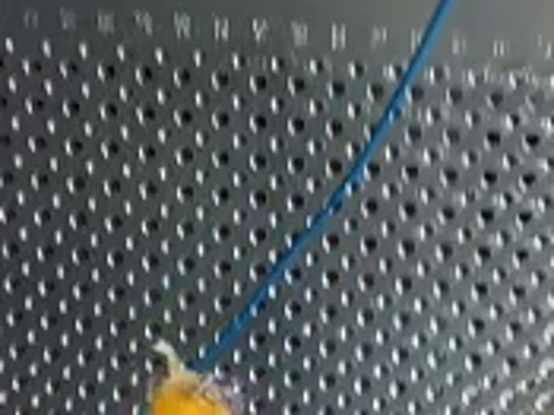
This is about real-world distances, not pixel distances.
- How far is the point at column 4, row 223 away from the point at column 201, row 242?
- around 11.0 cm
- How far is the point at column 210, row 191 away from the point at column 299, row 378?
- around 11.5 cm
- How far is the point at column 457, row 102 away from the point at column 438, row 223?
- around 6.3 cm
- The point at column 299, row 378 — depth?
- around 53.1 cm
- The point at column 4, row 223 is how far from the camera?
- around 54.5 cm
